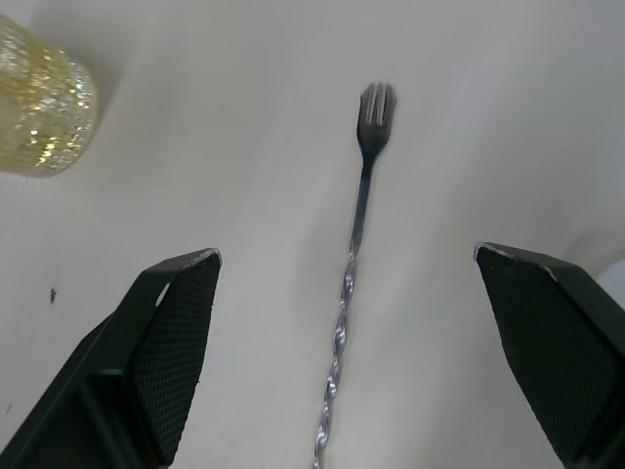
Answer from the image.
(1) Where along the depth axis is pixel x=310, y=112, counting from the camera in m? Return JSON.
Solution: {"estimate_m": 0.184}
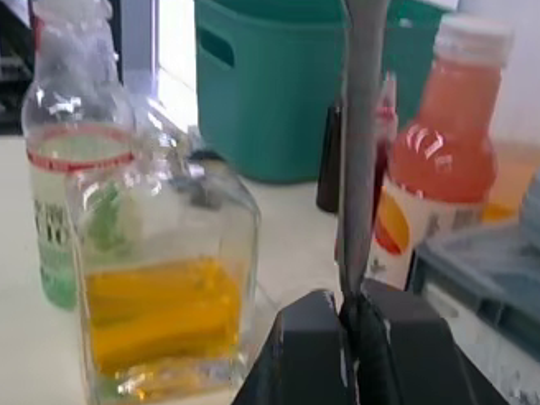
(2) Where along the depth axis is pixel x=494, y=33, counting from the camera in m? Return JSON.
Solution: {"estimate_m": 0.342}
